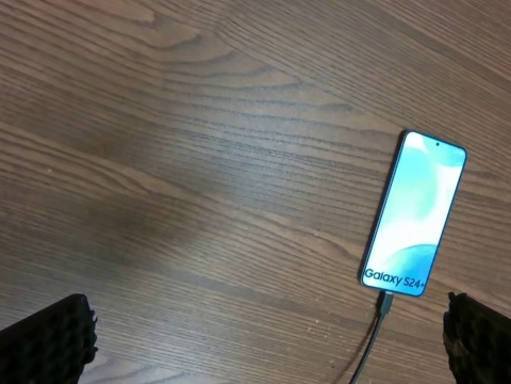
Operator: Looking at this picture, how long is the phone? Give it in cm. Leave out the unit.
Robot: 15.6
